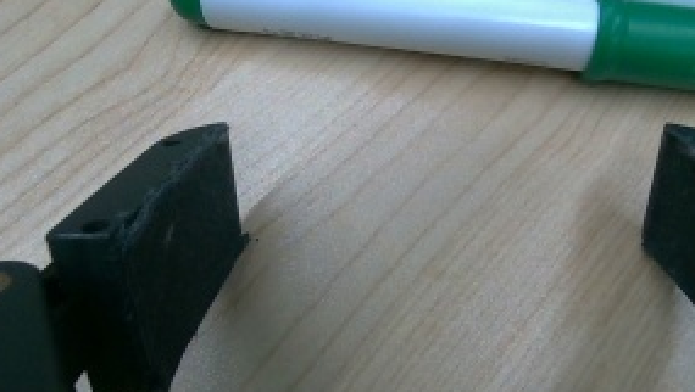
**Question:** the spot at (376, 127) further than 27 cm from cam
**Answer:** no

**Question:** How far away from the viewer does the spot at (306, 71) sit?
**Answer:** 0.117 m

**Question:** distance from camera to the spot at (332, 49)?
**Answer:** 0.118 m

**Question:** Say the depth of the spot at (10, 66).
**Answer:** 0.124 m

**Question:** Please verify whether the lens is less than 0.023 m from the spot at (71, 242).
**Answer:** no

